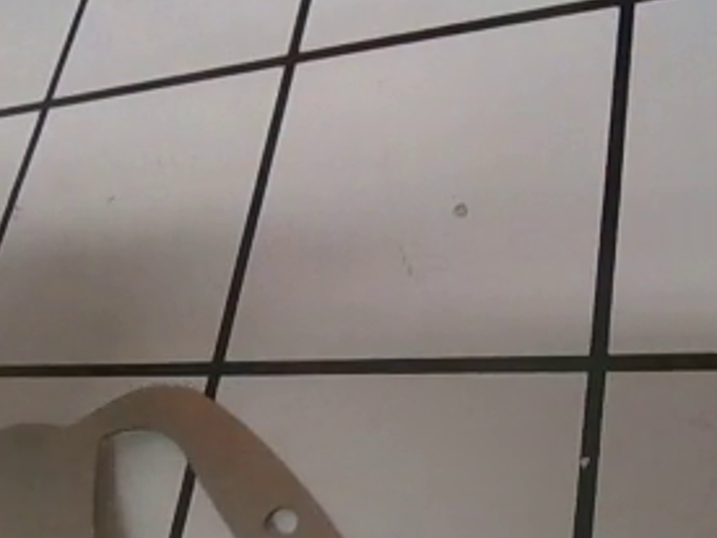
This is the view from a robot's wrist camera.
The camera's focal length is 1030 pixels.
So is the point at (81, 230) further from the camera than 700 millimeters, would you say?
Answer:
No
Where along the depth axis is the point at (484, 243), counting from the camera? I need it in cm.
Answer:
24.8 centimeters
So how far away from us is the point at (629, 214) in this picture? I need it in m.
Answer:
0.234 meters
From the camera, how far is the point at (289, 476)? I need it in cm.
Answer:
24.1 centimeters
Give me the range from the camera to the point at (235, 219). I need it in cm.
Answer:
28.9 centimeters
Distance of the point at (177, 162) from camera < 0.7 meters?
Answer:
Yes
